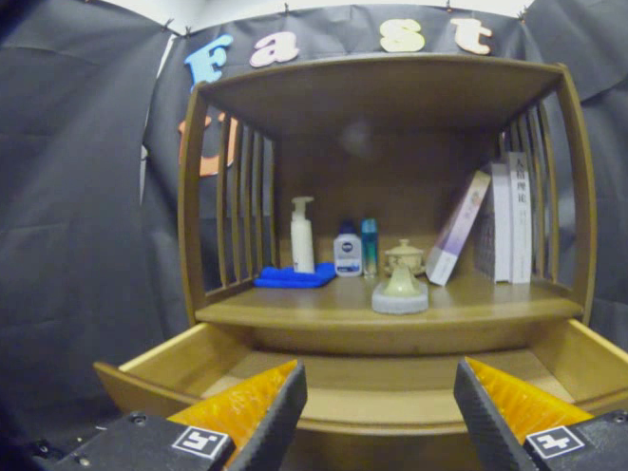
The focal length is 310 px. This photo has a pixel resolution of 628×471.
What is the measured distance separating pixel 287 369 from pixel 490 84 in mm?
493

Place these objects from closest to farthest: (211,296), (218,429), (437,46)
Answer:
1. (218,429)
2. (211,296)
3. (437,46)

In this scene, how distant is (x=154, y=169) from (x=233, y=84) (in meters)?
0.970

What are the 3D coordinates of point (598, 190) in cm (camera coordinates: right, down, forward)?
(87.1, -18.0, 63.7)

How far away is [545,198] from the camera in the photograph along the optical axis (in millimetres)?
390

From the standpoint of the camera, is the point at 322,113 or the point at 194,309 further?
the point at 322,113

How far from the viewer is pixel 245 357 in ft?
1.562

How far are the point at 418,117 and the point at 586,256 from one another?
17.00 inches

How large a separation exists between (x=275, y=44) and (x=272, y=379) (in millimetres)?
1552

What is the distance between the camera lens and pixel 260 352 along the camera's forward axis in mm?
502

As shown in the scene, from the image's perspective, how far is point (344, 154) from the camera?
69.3cm

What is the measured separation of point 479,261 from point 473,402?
0.548 m

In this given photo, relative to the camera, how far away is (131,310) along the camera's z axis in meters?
1.037

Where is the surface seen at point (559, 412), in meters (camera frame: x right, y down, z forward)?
(0.079, 0.072, 0.061)

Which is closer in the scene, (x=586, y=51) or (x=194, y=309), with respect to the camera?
(x=194, y=309)

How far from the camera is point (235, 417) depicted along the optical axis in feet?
0.299

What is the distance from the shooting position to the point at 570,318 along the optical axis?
0.274 meters

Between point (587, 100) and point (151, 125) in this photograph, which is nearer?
point (587, 100)

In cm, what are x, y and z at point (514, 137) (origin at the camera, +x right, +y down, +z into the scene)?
(38.0, -23.1, 47.8)

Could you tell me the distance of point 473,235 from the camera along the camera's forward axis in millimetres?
609

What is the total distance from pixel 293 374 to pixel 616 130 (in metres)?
1.071

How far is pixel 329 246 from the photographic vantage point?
70.8 cm

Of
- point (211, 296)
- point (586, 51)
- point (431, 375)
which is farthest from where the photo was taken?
point (586, 51)
